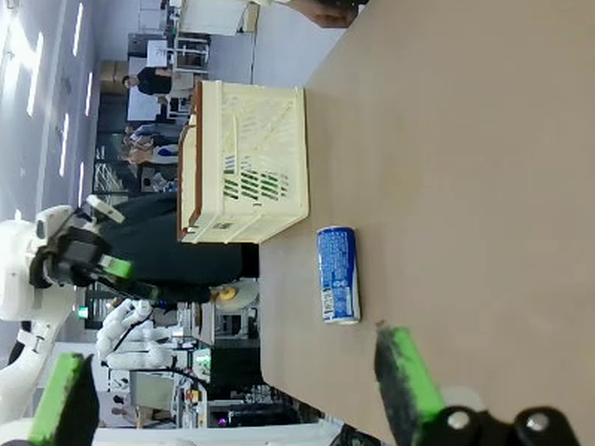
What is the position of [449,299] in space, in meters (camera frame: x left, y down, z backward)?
(-0.160, 0.080, -0.540)

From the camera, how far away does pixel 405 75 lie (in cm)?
63.6

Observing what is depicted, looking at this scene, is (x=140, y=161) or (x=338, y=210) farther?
(x=140, y=161)

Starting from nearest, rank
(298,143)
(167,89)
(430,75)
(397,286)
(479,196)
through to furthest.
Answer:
1. (479,196)
2. (430,75)
3. (397,286)
4. (298,143)
5. (167,89)

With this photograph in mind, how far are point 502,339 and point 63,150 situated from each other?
4.710 m

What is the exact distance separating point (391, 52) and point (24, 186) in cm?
421.2

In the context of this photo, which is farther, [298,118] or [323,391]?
[298,118]

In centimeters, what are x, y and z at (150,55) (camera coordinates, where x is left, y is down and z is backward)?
(135.2, -156.5, -467.9)

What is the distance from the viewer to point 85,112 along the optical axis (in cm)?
455.3

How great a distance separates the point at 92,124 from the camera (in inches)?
181.11

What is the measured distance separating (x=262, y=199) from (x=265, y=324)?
42.2 centimetres

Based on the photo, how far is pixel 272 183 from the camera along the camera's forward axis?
0.954 meters

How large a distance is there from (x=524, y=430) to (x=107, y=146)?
16.568 feet

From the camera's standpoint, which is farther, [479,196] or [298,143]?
[298,143]

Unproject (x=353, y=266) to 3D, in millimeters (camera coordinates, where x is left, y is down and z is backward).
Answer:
(-79, 62, -748)

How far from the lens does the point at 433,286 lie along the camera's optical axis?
0.570 meters

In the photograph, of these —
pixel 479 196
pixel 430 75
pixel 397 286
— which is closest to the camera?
pixel 479 196

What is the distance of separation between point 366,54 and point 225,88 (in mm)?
312

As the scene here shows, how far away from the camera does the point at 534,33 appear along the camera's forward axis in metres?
0.409

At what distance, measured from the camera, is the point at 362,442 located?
38.63 inches

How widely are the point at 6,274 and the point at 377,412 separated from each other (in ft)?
2.030

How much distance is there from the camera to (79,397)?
0.386ft

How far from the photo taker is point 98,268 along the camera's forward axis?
2.578 ft
